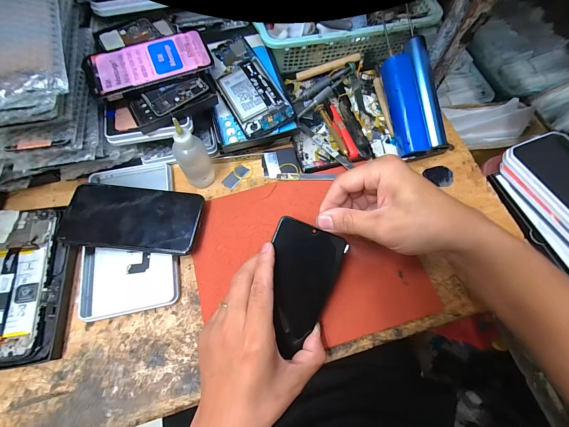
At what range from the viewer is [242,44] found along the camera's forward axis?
14.54 inches

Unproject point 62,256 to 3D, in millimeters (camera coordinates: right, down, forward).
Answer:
(-253, 49, 308)

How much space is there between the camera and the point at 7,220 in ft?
1.02

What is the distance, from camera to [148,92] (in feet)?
1.04

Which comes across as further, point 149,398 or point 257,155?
point 257,155

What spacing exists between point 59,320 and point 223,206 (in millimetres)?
209

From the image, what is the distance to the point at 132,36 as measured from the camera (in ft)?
1.14

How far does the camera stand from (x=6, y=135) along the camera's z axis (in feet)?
0.93

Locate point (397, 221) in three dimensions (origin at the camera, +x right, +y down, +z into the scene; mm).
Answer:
(92, 6, 219)

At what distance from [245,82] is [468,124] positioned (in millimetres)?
400

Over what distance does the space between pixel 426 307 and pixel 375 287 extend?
0.189 ft

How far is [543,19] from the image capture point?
23.37 inches

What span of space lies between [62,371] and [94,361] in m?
0.03

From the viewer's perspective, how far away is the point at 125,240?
0.984 ft

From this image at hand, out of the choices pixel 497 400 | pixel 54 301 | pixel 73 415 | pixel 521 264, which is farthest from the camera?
pixel 497 400

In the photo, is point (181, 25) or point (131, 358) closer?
point (131, 358)

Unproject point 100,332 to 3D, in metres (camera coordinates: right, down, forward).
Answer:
(-0.197, 0.127, 0.288)

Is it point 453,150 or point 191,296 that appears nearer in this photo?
point 191,296

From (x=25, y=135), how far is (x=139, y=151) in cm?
10.6

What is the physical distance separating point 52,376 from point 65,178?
22.1 centimetres

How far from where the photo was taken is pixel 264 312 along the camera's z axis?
9.07 inches

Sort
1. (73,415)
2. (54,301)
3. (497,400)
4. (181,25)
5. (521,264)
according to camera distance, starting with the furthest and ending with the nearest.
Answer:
(497,400)
(181,25)
(54,301)
(73,415)
(521,264)

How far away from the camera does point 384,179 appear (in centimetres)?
22.8
